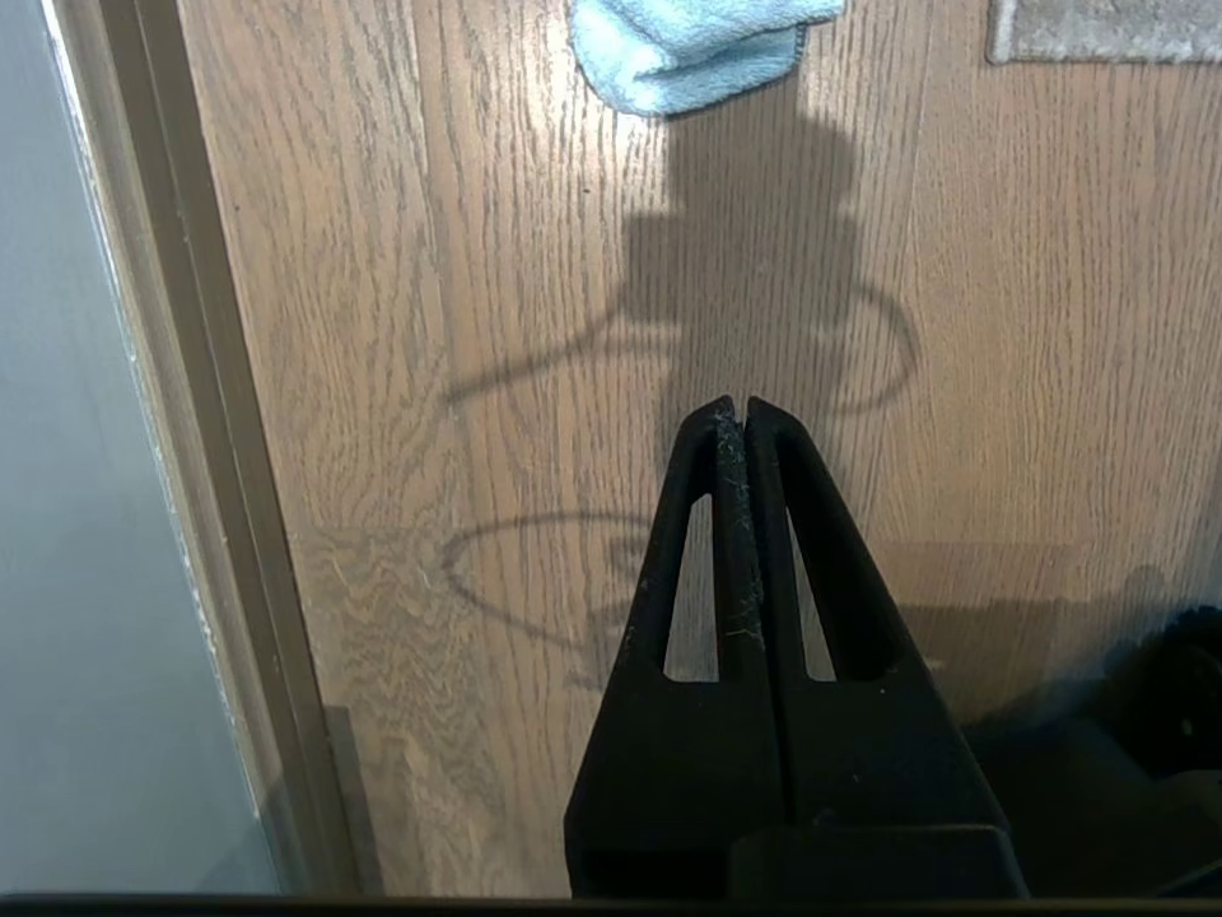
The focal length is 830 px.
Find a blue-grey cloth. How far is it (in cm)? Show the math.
Location: (671, 52)
Endpoints: (577, 57), (798, 57)
Size in pixels = 798 − 577 = 221 px
True size ≈ 10.6 cm
Distance from the camera = focal length × true size / size in pixels = 830 × 10.6 / 221 = 39.8 cm
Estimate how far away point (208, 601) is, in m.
0.465
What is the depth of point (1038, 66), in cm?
40.8
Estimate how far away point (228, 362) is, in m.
0.457
